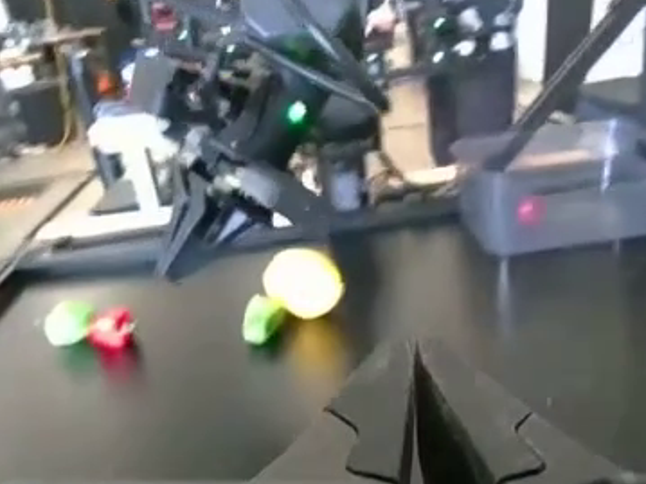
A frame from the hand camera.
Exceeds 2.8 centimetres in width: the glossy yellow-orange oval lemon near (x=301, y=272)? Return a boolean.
true
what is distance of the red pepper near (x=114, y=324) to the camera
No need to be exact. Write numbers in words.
forty-seven centimetres
